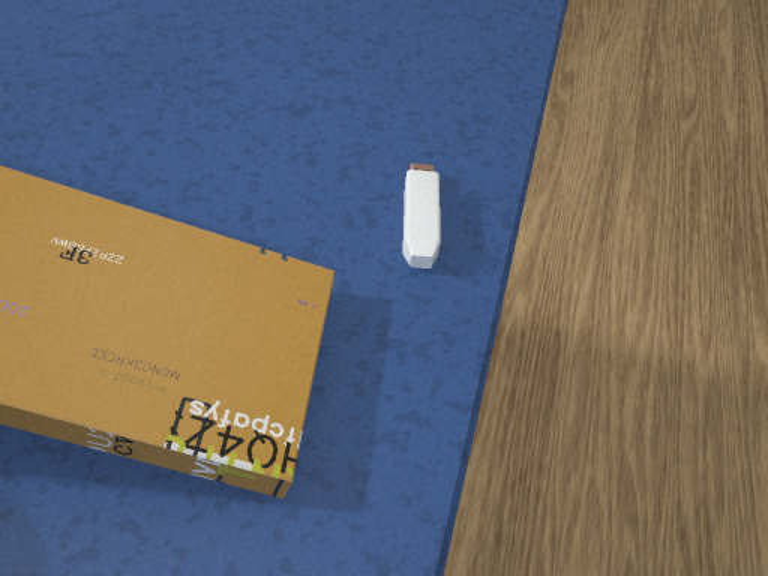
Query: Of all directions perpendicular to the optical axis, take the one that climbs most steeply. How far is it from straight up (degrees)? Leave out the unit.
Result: 47
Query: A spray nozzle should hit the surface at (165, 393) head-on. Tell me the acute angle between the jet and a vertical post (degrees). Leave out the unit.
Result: 14
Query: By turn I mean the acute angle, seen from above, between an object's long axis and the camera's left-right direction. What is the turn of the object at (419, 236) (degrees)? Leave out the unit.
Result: 88
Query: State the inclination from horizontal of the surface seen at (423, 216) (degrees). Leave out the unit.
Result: 0
